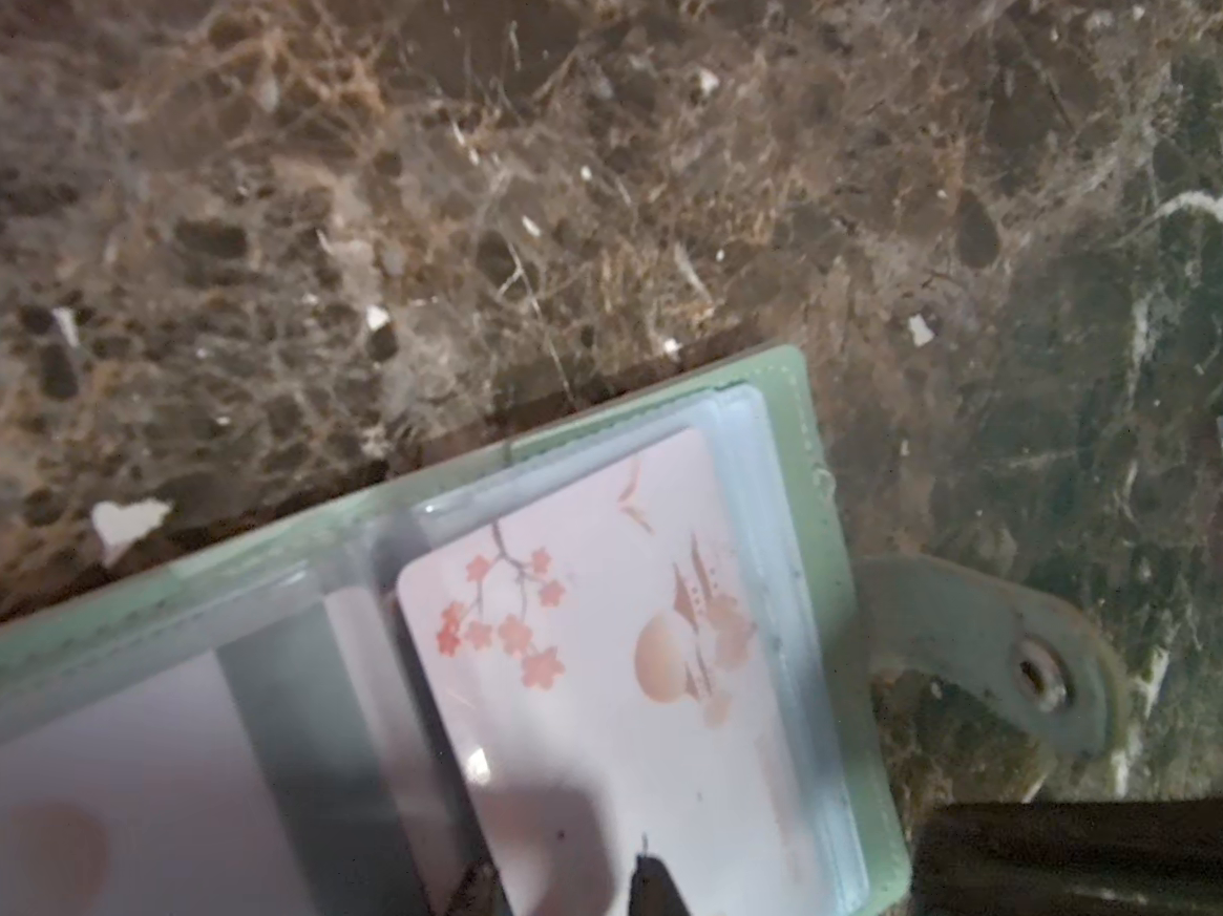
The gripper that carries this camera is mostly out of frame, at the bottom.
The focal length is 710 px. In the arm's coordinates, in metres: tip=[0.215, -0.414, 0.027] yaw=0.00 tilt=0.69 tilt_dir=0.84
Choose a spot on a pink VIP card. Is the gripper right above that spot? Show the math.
Pink VIP card: pixel (582, 618)
Spot straight below the gripper: (535, 887)
Gap right in the picture ~ 0.007 m
Gap up in the picture ~ 0.034 m
Picture right, in the arm's axes = (cos(yaw), sin(yaw)) = (cos(0.00), sin(0.00)) = (1.000, 0.000)
Picture up, in the arm's axes = (-sin(yaw), cos(yaw)) = (0.000, 1.000)
Move = gap right * picture right + gap up * picture up = 0.007 * (1.000, 0.000) + 0.034 * (0.000, 1.000) = (0.007, 0.034) m
New position = tip + move = (0.215, -0.414) + (0.007, 0.034) = (0.222, -0.380) m
Distance to move = sqrt(0.007**2 + 0.034**2) = 0.035 m
Lined up (within 0.02 m)? 0.035 >= 0.02, so no
